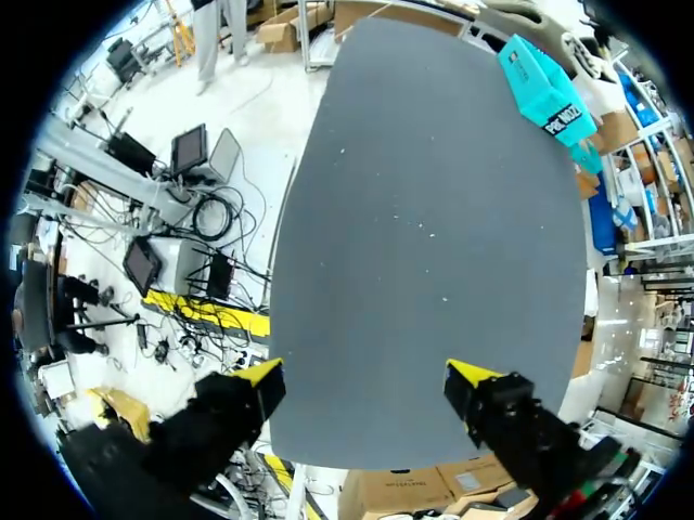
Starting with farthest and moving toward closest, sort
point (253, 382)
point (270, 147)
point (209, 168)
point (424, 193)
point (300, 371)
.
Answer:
point (270, 147) > point (209, 168) > point (424, 193) > point (300, 371) > point (253, 382)

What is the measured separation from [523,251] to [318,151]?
15.60 inches

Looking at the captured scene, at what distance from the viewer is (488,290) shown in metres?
0.329

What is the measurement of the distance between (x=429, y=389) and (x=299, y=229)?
31.0cm

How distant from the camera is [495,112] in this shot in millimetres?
357

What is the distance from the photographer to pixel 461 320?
32.2 cm

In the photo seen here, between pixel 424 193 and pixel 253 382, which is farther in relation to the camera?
pixel 424 193

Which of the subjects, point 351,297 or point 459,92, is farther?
point 459,92

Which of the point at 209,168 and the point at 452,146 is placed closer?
the point at 452,146

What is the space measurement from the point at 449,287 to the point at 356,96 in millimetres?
378

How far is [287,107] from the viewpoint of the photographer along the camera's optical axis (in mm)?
1001

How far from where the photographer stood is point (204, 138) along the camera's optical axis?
0.692 m

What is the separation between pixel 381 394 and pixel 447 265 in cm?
21.7

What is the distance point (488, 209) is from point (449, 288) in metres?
0.160

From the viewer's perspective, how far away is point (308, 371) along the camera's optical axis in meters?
0.298

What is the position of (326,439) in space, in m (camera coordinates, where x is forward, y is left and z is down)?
(0.295, 0.056, 0.261)

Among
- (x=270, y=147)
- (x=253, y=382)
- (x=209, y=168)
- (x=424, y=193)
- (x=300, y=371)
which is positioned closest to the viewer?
(x=253, y=382)

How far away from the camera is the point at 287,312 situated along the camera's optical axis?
0.300 meters

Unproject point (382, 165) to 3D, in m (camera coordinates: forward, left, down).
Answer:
(0.322, -0.032, -0.173)

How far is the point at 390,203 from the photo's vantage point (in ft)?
1.049

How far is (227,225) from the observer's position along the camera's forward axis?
0.912m

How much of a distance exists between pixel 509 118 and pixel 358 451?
30.24 inches

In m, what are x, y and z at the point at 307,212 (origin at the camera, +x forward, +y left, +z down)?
(0.308, 0.077, -0.091)
